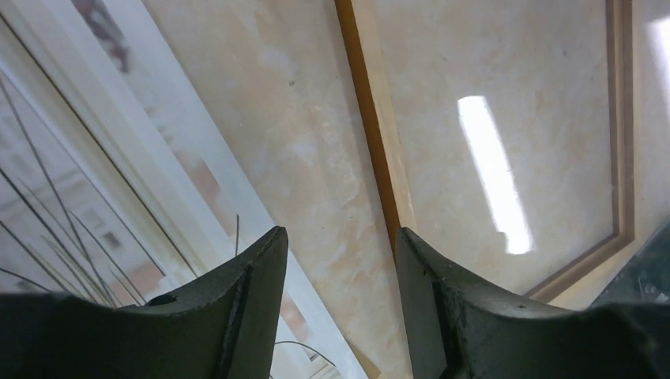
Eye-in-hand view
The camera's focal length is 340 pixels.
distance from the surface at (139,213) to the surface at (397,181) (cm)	16.3
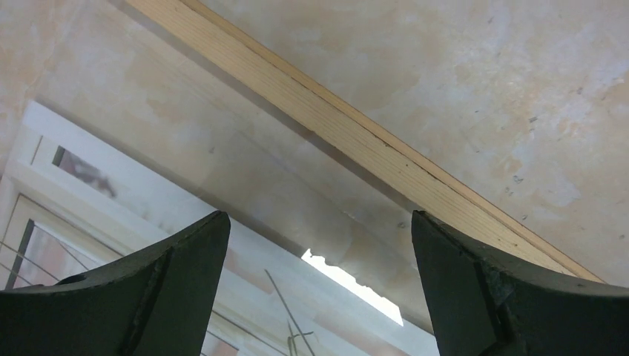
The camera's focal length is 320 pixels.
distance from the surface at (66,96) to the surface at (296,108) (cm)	13.6
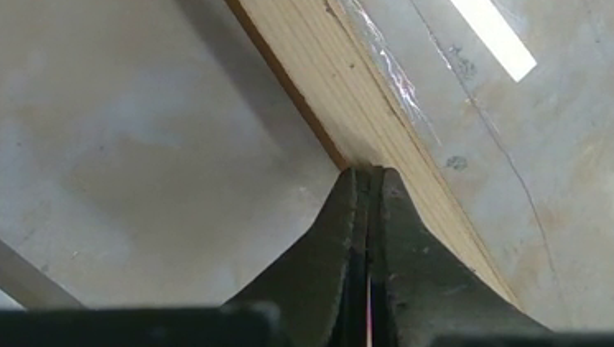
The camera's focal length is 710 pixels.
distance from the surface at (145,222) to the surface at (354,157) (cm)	4.8
